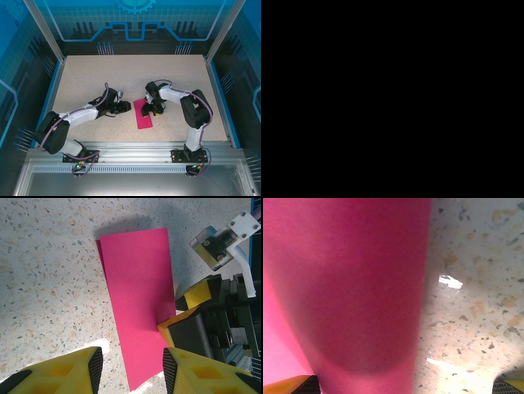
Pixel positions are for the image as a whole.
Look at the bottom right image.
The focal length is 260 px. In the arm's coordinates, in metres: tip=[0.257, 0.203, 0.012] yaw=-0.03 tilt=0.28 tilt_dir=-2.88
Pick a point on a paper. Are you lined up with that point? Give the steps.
Paper: pixel (327, 263)
Where the gripper would land: (409, 387)
Gap right in the picture ≈ -0.018 m
Gap up in the picture ≈ 0.052 m
Picture right, in the arm's axes = (cos(yaw), sin(yaw)) = (cos(-0.03), sin(-0.03)) = (1.000, -0.030)
Picture up, in the arm's axes = (-sin(yaw), cos(yaw)) = (0.030, 1.000)
Move = gap right · picture right + gap up · picture up = -0.018 · (1.000, -0.030) + 0.052 · (0.030, 1.000) = (-0.016, 0.053) m
Target = tip + move = (0.257, 0.203) + (-0.016, 0.053) = (0.241, 0.256) m
Distance to move = √((-0.016)² + 0.053²) = 0.055 m
Lined up (within 0.02 m)? 0.055 ≥ 0.02, so no
